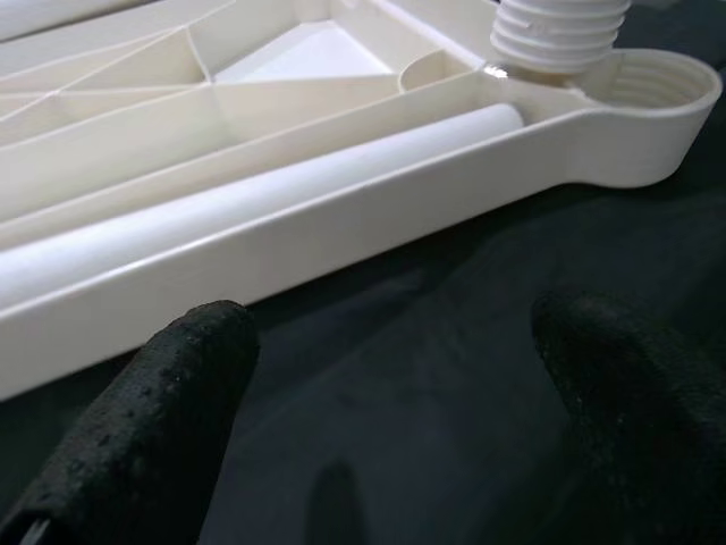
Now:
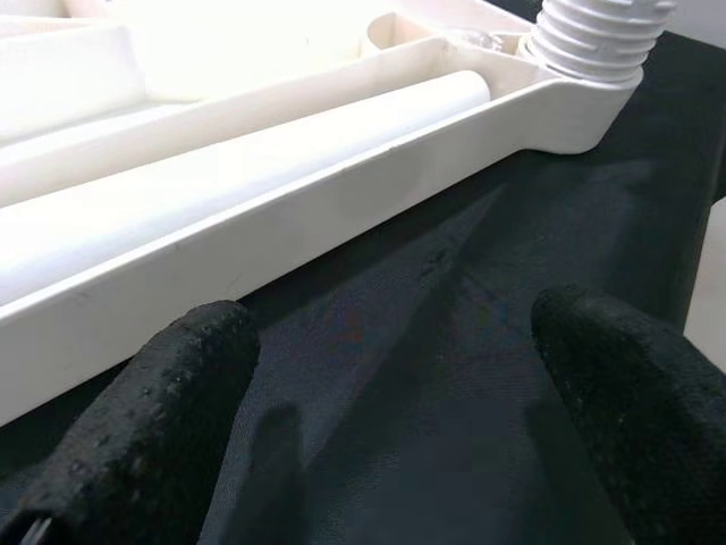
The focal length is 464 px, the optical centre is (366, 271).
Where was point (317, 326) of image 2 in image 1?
[289, 353]
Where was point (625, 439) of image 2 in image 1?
on the gripper
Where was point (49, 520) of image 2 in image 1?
on the gripper
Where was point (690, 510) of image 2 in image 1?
on the gripper
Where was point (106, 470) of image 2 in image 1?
on the gripper
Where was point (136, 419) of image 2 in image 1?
on the gripper
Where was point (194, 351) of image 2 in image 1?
on the gripper
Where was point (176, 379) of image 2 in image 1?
on the gripper
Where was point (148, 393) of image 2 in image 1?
on the gripper
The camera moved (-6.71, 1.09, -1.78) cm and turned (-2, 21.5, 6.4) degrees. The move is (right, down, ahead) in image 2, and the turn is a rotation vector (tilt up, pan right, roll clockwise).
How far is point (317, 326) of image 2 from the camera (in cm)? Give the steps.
In image 1: (289, 353)
Lens distortion: small
Without the rotation = (289, 353) rotated by (2, -21.5, -6.4) degrees = (101, 367)
Parallax in x = 101 - 317 = -216 px
Pixels from centre = 101 - 366 = -265 px
Depth = (focal length * move right - pixels from centre * move ahead) / parallax = (464 * (-6.71) - (-265) * (-1.78)) / (-216) = (-3113.44 - 471.7) / (-216) = -3585.14 / (-216) = 16.6 cm
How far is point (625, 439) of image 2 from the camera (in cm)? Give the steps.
In image 1: it moves with the camera, so can't triangulate
Depth by eye ~ 7.1 cm
